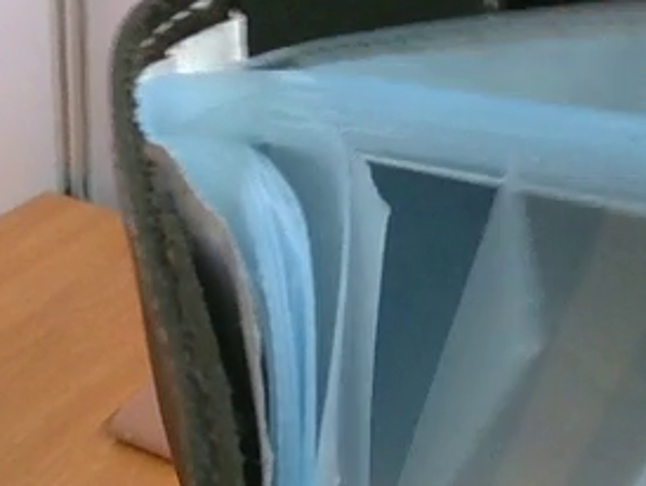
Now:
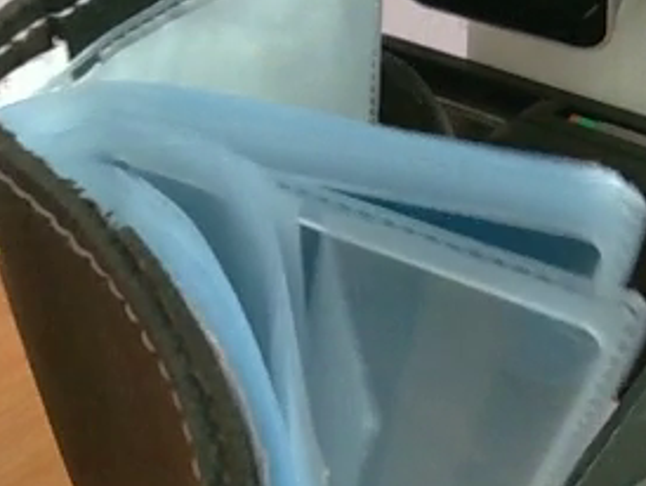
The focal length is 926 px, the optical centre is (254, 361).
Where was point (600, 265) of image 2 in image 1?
moved
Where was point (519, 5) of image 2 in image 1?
moved
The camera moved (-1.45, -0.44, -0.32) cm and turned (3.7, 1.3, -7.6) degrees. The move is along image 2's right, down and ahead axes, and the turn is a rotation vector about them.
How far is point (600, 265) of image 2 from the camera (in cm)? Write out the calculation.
Match in image 1: it moved, so can't triangulate
Depth by eye ≈ 8.8 cm
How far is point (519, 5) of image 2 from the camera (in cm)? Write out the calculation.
Match in image 1: it moved, so can't triangulate
Depth by eye ≈ 15.3 cm
